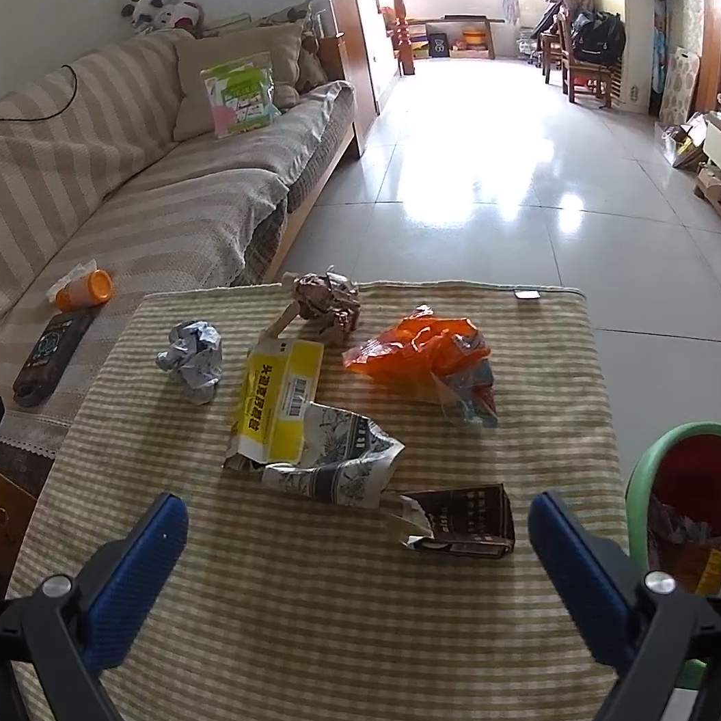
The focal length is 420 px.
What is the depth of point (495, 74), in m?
2.633
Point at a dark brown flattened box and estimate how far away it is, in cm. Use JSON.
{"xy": [465, 523], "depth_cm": 26.5}
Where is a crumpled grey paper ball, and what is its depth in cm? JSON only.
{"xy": [193, 359], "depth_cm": 36.8}
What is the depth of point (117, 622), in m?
0.066
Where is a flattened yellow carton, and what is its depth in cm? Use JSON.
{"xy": [280, 400], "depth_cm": 33.5}
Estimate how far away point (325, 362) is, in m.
0.388
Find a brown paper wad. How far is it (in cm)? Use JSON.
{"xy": [328, 297], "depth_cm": 37.4}
